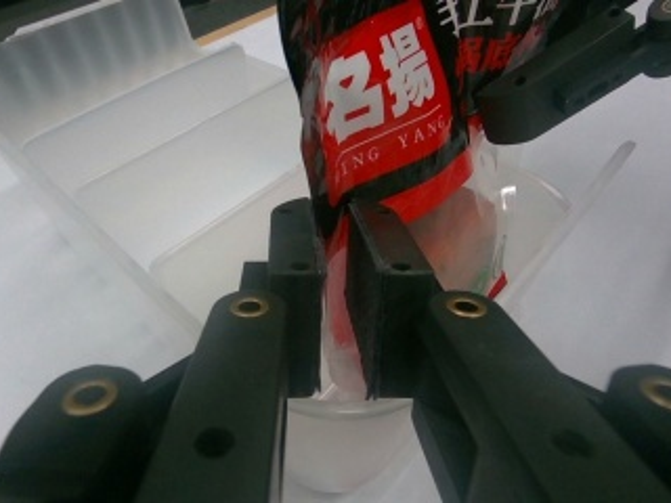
### Is the separation between the point at x=657, y=309 and the camera under 10 cm?
[A] No
[B] Yes
[A]

### How far away from the viewer does the point at x=531, y=147 sit?
[A] 28.8 cm
[B] 5.8 cm
[C] 9.8 cm
[D] 16.8 cm
[A]

### the camera and the translucent plastic bin at pixel x=116, y=116 more than 8.7 cm apart?
[A] No
[B] Yes
[B]

### Next: the point at x=443, y=124 or the point at x=219, y=139, which is closer to the camera?
[A] the point at x=219, y=139
[B] the point at x=443, y=124
[B]

